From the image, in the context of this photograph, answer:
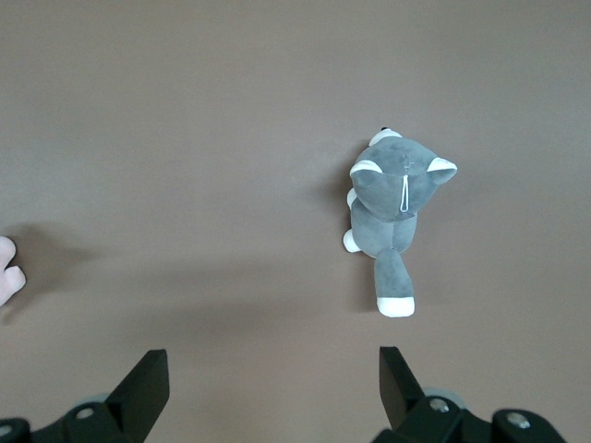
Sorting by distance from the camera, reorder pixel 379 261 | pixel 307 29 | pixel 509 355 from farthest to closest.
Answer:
pixel 509 355, pixel 307 29, pixel 379 261

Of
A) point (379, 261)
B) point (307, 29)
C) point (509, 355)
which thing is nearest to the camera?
point (379, 261)

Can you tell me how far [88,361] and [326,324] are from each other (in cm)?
41.6

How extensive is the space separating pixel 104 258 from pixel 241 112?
33.9 centimetres

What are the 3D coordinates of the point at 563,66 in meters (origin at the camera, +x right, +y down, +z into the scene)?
(0.459, -0.269, 0.611)

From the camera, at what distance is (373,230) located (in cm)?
52.8

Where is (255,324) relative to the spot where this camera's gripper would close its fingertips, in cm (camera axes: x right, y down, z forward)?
(-6.2, 11.5, 45.3)

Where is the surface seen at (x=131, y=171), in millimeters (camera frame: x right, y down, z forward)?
(-278, -87, 595)

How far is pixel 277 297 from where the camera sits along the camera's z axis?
616 mm

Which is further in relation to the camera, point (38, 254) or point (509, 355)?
point (509, 355)

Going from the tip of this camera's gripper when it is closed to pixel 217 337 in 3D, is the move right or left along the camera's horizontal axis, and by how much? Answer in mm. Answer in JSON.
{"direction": "left", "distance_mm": 128}

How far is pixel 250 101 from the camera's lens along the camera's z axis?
0.596 metres

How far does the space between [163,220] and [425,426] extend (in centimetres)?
57.1

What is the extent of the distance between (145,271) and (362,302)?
1.232 feet

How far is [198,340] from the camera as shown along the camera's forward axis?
0.614m

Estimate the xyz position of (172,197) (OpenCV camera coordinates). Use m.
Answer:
(-0.211, -0.042, 0.599)

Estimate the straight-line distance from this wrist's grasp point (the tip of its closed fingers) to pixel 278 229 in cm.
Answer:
44.9

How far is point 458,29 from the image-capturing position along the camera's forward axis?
60.1 centimetres

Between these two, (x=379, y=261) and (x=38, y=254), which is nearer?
(x=379, y=261)

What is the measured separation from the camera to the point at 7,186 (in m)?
0.589

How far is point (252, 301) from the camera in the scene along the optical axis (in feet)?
2.016

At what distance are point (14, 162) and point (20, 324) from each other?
0.273 metres

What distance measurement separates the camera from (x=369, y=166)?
45.6cm

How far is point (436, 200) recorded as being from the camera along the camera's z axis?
61.6cm

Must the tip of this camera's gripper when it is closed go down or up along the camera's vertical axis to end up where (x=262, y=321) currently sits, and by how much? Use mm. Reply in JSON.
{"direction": "down", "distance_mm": 111}

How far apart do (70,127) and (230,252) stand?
0.335m

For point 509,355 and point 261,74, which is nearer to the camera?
point 261,74
